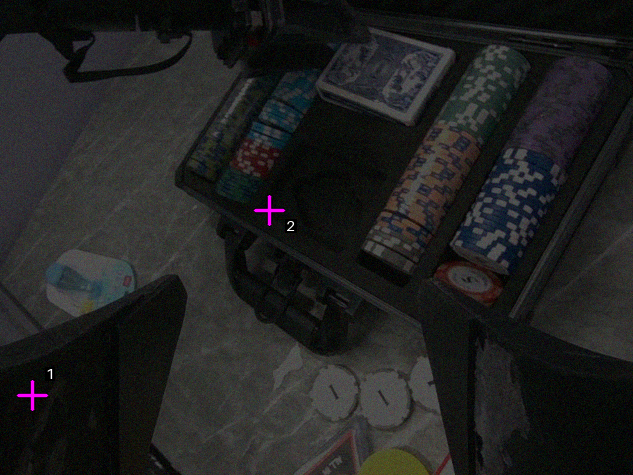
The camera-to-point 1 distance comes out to 0.072 m.
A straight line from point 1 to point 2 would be 0.291 m long.
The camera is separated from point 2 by 0.358 m.
